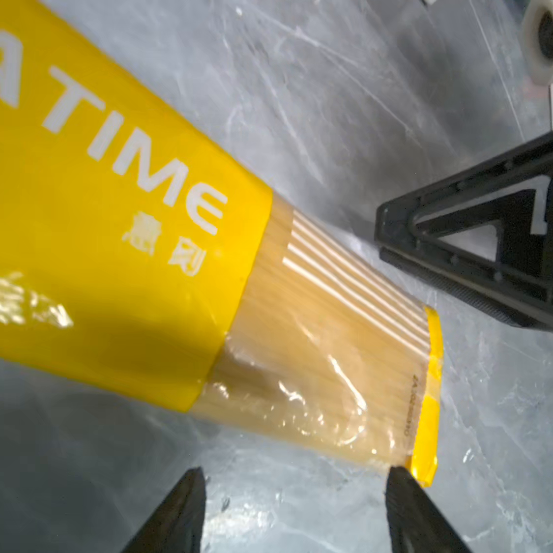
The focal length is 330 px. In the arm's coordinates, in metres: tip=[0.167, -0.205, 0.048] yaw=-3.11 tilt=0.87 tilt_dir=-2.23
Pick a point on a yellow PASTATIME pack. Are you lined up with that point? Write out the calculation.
Yellow PASTATIME pack: at (54, 224)
Spot straight below the gripper: (231, 456)
Gap right in the image ~ -0.061 m
Gap up in the image ~ 0.065 m
Image right, in the arm's axes = (cos(yaw), sin(yaw)) = (cos(-3.11), sin(-3.11)) = (-1.000, -0.032)
Image up, in the arm's axes = (-sin(yaw), cos(yaw)) = (0.032, -1.000)
Move = gap right * image right + gap up * image up = -0.061 * (-1.000, -0.032) + 0.065 * (0.032, -1.000) = (0.063, -0.063) m
Target = tip + move = (0.167, -0.205) + (0.063, -0.063) = (0.230, -0.268) m
Length of the move = sqrt(0.063**2 + (-0.063)**2) = 0.089 m
Lined up (within 0.02 m)? 0.089 >= 0.02, so no
